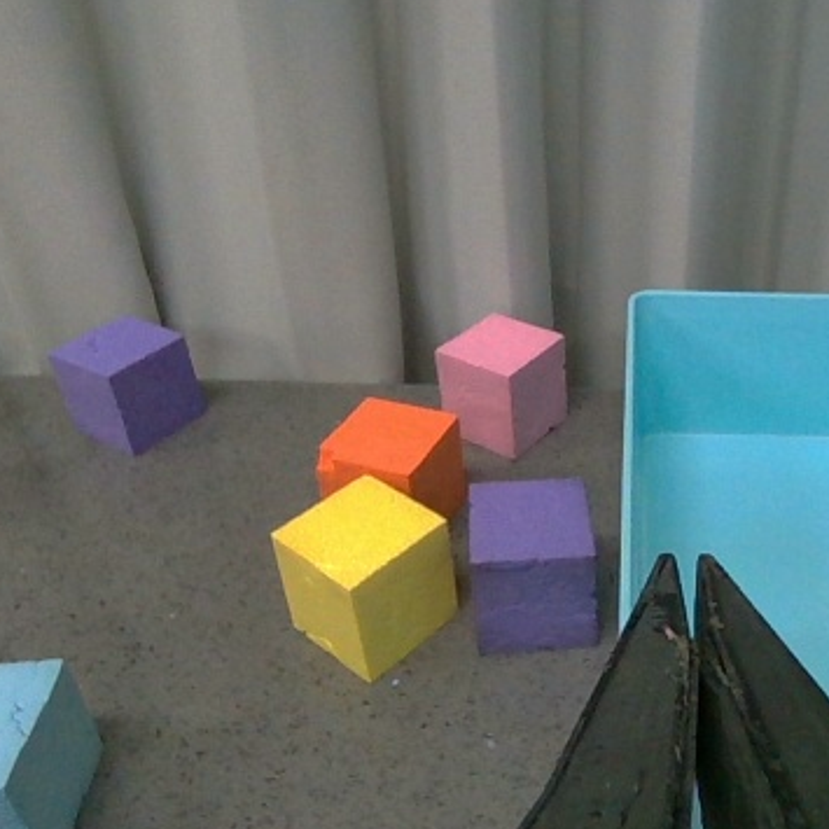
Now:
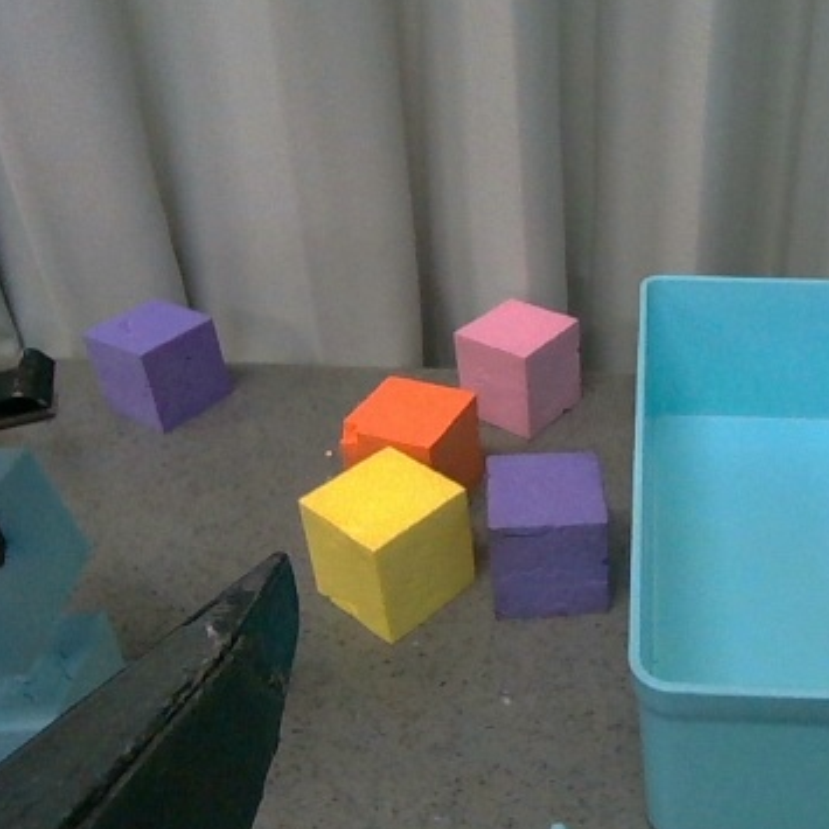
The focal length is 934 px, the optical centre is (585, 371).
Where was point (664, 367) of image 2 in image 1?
[652, 384]
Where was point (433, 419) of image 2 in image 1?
[412, 444]
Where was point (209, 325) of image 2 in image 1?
[180, 344]
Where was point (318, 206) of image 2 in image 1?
[293, 219]
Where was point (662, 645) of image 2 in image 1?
hidden
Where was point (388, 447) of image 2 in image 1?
[366, 475]
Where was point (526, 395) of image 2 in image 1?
[511, 415]
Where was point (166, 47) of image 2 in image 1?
[133, 55]
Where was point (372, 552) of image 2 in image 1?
[348, 590]
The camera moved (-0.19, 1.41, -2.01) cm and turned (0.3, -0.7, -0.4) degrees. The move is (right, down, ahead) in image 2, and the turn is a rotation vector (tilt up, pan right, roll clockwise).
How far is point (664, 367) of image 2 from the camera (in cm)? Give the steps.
Same point in image 1: (652, 384)
Lens distortion: small
Corrected for the turn = (652, 384) rotated by (-0.3, 0.7, 0.4) degrees = (663, 389)
Disparity in y = 389 - 367 = 22 px
Pixels from centre = 389 - 371 = 18 px
Depth = (focal length × move down - pixels from centre × move ahead) / disparity = (934 × 1.41 - 18 × (-2.01)) / 22 = (1316.94 - (-36.18)) / 22 = 1353.12 / 22 = 61.5 cm
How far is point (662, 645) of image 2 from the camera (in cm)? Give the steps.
Same point in image 1: hidden, so can't triangulate
Depth by eye ≈ 45.5 cm
